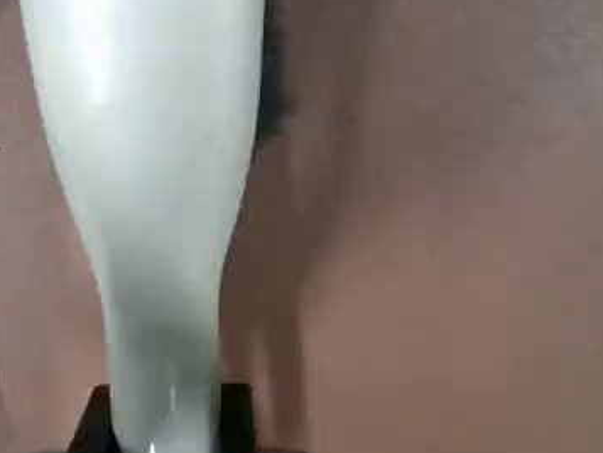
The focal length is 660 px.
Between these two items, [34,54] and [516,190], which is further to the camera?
[516,190]

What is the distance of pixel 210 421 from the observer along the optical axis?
13.2cm

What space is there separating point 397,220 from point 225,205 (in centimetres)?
7.4

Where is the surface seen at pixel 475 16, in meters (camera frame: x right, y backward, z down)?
(0.042, -0.164, -0.052)

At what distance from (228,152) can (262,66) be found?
4.4 centimetres

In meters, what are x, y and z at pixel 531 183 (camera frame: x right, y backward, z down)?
(0.063, -0.191, -0.012)

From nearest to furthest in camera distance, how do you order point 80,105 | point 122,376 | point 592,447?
point 80,105 → point 122,376 → point 592,447

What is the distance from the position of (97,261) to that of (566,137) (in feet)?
0.431

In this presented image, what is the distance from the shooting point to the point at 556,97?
180 millimetres

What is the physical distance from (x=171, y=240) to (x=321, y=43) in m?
0.066

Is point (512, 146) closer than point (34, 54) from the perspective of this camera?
No

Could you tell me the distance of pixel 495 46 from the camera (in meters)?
0.169

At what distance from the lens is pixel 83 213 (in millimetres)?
119

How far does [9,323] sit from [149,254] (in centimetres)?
8.0

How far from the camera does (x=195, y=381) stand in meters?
0.128

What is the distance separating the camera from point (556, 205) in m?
0.197

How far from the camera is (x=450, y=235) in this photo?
194 mm

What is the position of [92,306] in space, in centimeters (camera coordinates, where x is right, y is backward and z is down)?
(-5.8, -17.8, 2.2)

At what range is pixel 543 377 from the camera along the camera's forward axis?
23.0 centimetres

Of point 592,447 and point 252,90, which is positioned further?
point 592,447

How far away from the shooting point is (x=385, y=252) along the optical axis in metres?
0.192

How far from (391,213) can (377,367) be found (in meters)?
0.054

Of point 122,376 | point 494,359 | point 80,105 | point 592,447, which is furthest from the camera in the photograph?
point 592,447
